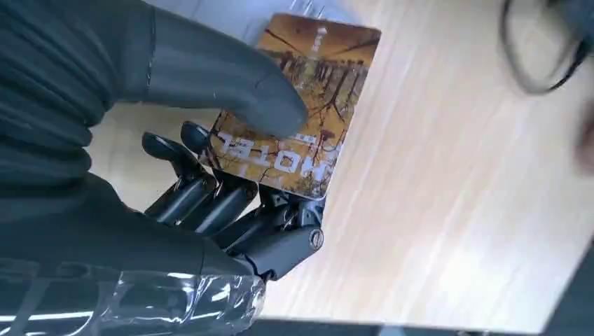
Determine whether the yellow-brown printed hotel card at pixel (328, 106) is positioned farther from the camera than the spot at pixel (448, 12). no
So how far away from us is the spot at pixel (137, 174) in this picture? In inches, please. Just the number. 6.9
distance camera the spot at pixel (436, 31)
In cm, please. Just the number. 21.7
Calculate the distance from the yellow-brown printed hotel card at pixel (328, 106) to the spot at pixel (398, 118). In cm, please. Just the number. 11.4
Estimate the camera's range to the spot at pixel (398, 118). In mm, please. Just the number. 225
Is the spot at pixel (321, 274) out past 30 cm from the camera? no
